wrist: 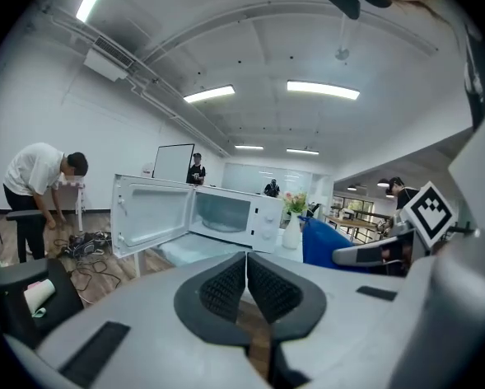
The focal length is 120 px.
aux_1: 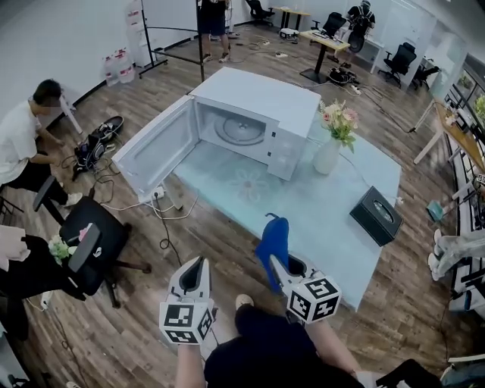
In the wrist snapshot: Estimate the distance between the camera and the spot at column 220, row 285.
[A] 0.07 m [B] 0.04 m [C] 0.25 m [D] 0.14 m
[A]

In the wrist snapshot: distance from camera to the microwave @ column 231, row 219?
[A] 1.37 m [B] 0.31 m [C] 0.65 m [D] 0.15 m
[C]

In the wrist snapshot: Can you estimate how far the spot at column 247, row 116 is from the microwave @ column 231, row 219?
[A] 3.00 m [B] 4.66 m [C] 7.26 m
[B]

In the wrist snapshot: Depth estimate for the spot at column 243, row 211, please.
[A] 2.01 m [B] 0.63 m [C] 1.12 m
[B]

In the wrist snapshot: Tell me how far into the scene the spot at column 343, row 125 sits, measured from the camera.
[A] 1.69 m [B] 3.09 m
[B]

